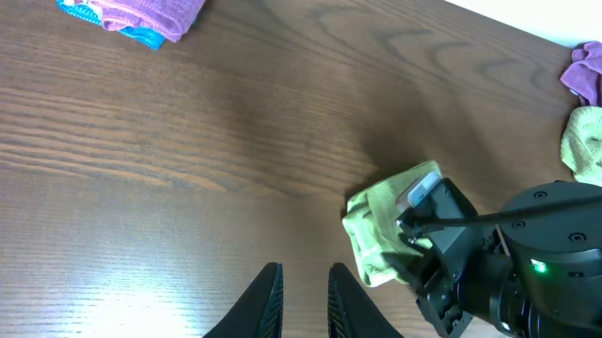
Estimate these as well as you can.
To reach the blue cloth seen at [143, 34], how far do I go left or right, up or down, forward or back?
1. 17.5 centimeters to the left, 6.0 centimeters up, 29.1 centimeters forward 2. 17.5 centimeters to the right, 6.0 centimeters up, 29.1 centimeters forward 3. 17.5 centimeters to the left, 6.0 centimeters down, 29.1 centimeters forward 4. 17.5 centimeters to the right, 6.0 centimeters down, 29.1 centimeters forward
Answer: 1.
